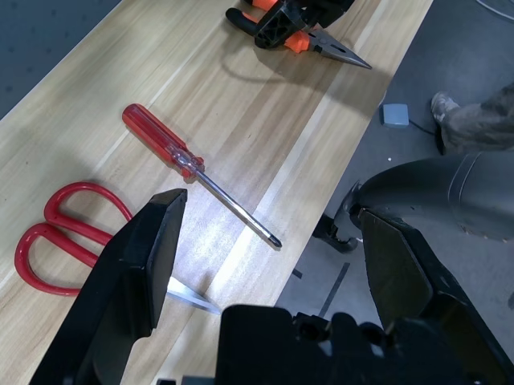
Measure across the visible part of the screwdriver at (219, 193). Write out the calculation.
Physical size ≈ 17.9 cm
Endpoints: (126, 108), (279, 247)
Apparent size = sqrt((279 - 126)^2 + (247 - 108)^2) = 207 px
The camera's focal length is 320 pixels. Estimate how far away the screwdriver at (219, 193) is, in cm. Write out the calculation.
Distance from the camera = focal length * physical size / apparent size = 320 * 17.9 / 207 = 27.7 cm
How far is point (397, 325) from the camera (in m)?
0.064
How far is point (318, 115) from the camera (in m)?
0.304
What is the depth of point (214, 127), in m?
0.296
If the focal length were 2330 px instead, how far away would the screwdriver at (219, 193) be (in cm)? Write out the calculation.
Distance from the camera = focal length * physical size / apparent size = 2330 * 17.9 / 207 = 201.5 cm
